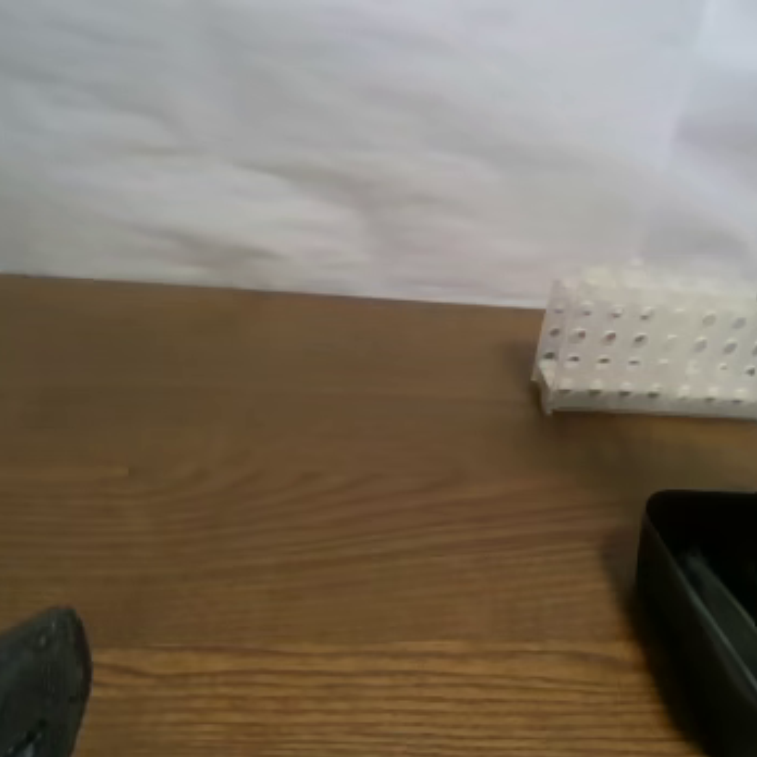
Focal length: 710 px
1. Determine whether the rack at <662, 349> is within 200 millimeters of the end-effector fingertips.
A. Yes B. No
B.
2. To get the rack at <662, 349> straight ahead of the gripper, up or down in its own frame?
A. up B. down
B.
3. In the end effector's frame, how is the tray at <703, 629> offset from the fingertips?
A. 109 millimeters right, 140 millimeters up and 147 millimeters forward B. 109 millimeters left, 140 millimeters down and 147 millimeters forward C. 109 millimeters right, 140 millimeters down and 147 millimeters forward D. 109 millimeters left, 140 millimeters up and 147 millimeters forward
C.
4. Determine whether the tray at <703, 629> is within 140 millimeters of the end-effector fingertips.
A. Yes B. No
B.
